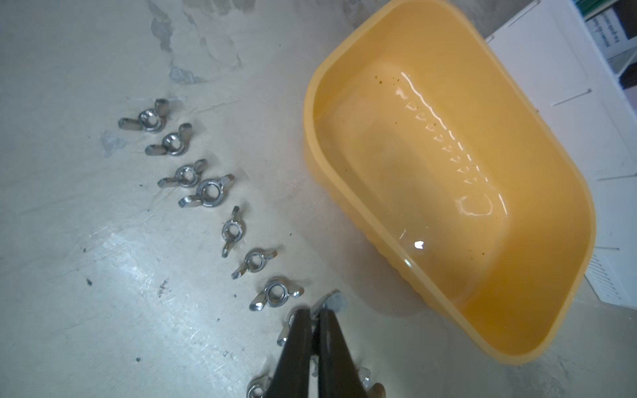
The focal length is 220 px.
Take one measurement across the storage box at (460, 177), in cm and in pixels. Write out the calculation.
Physical size ≈ 25.2 cm
Edge pixels: (341, 43), (571, 302)
Size in the image = √((571 − 341)² + (302 − 43)²) = 346 px
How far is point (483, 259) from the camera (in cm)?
23.7
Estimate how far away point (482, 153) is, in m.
0.231
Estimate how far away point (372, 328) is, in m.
0.204
